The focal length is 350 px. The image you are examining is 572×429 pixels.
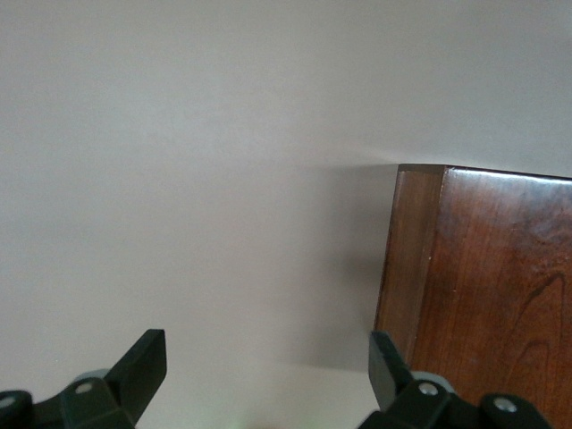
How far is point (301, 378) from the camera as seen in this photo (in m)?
0.697

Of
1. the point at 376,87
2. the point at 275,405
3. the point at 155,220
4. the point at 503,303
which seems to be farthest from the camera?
the point at 275,405

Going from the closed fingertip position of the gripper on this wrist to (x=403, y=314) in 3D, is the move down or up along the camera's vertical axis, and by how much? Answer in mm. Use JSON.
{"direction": "down", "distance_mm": 77}

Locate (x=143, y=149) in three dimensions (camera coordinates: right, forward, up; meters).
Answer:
(-0.271, 0.644, 0.128)

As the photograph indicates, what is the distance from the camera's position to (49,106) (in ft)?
2.103

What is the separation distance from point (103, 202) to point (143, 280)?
0.170m

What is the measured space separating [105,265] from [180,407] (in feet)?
1.099

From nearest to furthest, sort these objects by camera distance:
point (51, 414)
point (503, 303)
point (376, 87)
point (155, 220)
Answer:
point (51, 414) → point (503, 303) → point (376, 87) → point (155, 220)

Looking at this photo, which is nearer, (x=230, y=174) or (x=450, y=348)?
(x=450, y=348)

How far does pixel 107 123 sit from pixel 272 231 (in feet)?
1.199

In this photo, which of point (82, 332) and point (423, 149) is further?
point (82, 332)

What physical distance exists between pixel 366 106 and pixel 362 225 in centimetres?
21.2

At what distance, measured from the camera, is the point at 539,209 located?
1.342 feet

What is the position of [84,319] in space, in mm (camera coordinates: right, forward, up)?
(-420, 706, -208)

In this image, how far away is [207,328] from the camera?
2.272ft

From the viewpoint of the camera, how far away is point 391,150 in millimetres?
617

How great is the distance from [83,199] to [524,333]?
2.476ft

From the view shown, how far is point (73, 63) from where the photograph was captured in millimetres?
626

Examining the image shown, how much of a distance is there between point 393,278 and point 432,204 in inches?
7.02

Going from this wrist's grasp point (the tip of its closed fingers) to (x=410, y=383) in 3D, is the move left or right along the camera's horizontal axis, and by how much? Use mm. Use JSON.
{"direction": "right", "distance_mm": 49}

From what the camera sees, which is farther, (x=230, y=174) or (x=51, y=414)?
(x=230, y=174)

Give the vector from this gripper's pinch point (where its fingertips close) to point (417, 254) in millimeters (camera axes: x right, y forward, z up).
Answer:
(186, 305, 13)

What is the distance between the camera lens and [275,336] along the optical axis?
2.250ft

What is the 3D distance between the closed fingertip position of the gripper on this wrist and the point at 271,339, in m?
0.553

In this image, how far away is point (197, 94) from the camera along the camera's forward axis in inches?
24.49

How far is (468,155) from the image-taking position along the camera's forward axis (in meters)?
0.609

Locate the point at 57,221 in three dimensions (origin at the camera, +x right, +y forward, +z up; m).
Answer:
(-0.455, 0.676, -0.006)
